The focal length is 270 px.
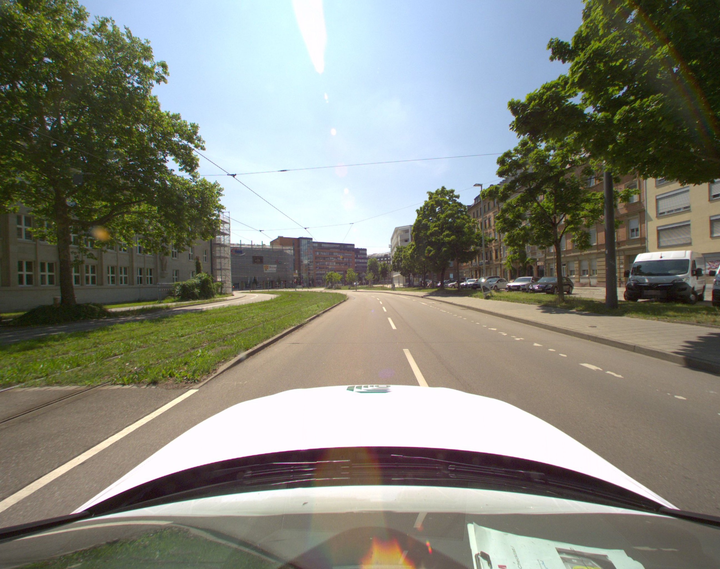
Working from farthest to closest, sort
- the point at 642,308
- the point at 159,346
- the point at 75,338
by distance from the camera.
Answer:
the point at 642,308 > the point at 75,338 > the point at 159,346

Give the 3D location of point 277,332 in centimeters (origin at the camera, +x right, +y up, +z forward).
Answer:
(-262, -146, 808)

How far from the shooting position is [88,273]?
83.2 feet

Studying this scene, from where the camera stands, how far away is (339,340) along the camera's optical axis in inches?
294

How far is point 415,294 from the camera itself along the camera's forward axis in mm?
35791

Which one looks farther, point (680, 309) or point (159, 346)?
point (680, 309)

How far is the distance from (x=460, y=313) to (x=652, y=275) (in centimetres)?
861

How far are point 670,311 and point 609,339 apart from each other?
18.2 feet

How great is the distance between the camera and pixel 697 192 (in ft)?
69.4

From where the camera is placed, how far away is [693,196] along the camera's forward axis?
2140 centimetres

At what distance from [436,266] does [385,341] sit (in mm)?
30656

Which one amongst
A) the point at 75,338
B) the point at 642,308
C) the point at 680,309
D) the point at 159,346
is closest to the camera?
the point at 159,346

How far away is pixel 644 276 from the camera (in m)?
12.5

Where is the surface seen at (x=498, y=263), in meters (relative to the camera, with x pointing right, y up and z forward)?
(26.35, 3.75, 53.23)

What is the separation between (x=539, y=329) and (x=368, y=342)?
6043 mm

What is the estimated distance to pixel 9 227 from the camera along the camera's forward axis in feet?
64.6

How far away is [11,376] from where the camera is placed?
460 centimetres

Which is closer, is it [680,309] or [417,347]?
[417,347]

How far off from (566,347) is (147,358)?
31.1 ft

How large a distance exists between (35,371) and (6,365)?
153 centimetres

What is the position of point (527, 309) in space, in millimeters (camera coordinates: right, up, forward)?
(7813, -1254, 12982)

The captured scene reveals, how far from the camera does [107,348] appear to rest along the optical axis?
6.81m

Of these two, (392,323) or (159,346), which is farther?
(392,323)
